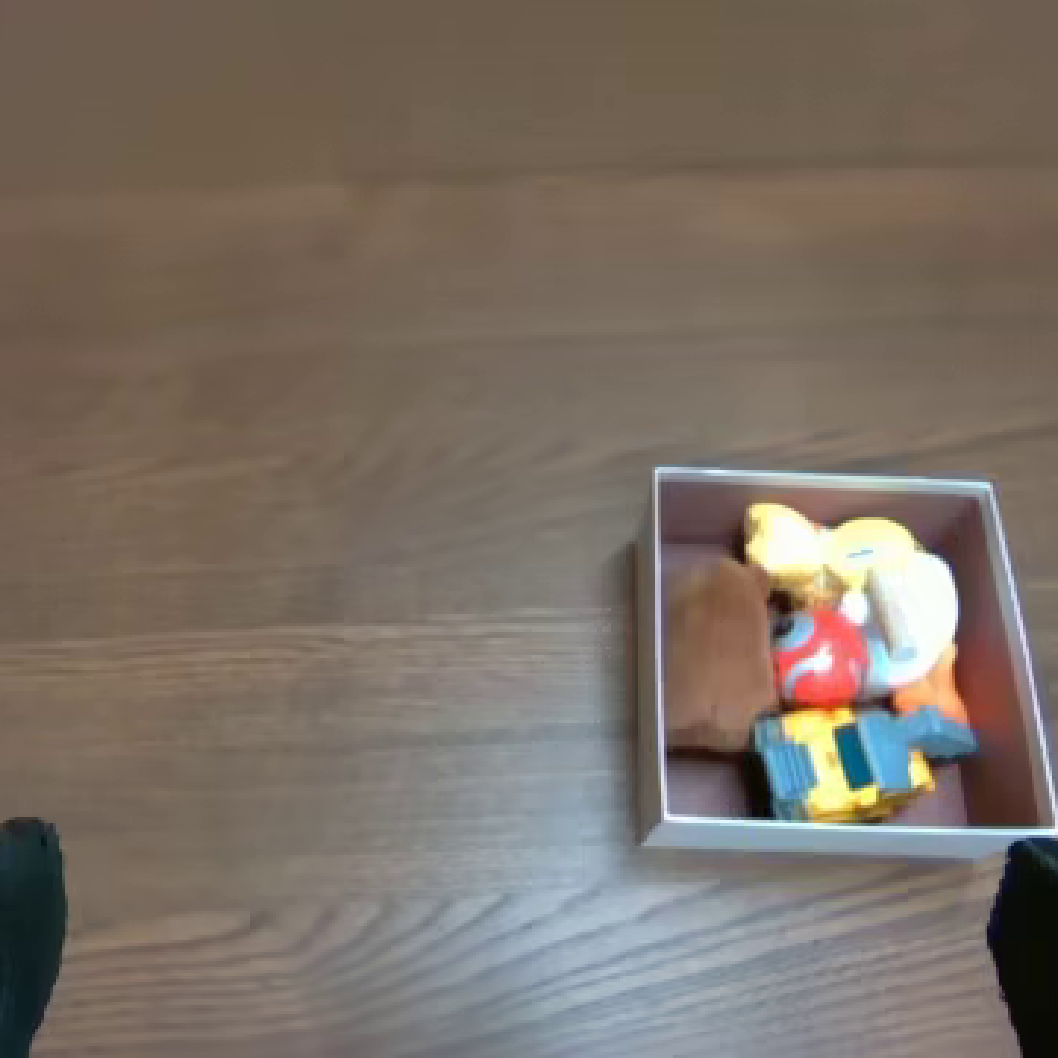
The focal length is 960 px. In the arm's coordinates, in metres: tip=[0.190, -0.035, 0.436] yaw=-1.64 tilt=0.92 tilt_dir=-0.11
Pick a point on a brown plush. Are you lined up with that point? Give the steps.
Brown plush: at (718, 621)
Going straight down, the gripper lands at: (485, 978)
Error right in the image ~ 0.114 m
Error up in the image ~ 0.168 m
Image right, in the arm's axes = (cos(yaw), sin(yaw)) = (cos(-1.64), sin(-1.64)) = (-0.069, -0.998)
Image up, in the arm's axes = (-sin(yaw), cos(yaw)) = (0.998, -0.069)
Move = error right * image right + error up * image up = 0.114 * (-0.069, -0.998) + 0.168 * (0.998, -0.069) = (0.160, -0.125) m
New position = tip + move = (0.190, -0.035) + (0.160, -0.125) = (0.350, -0.160) m
Distance to move = sqrt(0.160**2 + (-0.125)**2) = 0.203 m
Lined up (within 0.02 m)? 0.203 >= 0.02, so no
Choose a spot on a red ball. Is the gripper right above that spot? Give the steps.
Red ball: at (821, 662)
Going straight down, the gripper lands at: (485, 978)
Error right in the image ~ 0.170 m
Error up in the image ~ 0.151 m
Image right, in the arm's axes = (cos(yaw), sin(yaw)) = (cos(-1.64), sin(-1.64)) = (-0.069, -0.998)
Image up, in the arm's axes = (-sin(yaw), cos(yaw)) = (0.998, -0.069)
Move = error right * image right + error up * image up = 0.170 * (-0.069, -0.998) + 0.151 * (0.998, -0.069) = (0.139, -0.180) m
New position = tip + move = (0.190, -0.035) + (0.139, -0.180) = (0.329, -0.215) m
Distance to move = sqrt(0.139**2 + (-0.180)**2) = 0.227 m
Lined up (within 0.02 m)? 0.227 >= 0.02, so no
